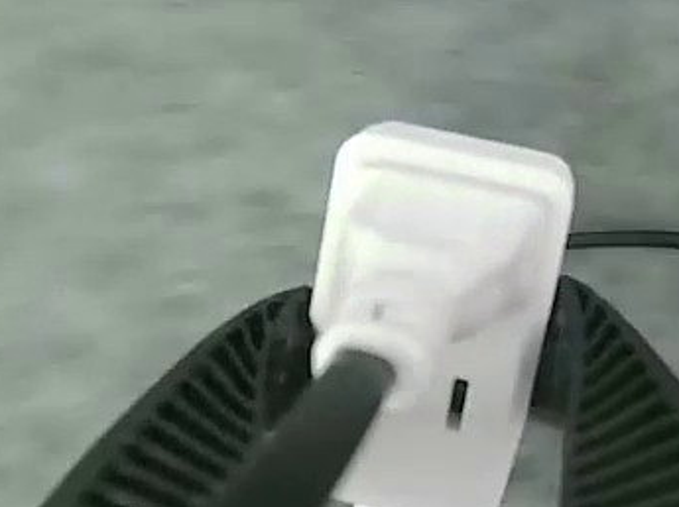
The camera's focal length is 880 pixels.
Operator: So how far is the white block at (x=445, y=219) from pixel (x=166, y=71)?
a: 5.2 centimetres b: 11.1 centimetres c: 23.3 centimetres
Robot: b
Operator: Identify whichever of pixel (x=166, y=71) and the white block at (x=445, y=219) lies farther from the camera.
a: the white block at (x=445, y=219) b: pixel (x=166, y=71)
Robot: b
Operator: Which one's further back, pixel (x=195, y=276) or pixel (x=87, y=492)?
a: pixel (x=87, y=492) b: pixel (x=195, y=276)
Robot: b
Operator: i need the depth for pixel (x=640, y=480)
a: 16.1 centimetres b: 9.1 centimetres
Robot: b
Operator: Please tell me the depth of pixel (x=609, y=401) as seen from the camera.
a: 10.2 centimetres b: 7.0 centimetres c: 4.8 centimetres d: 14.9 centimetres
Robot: a
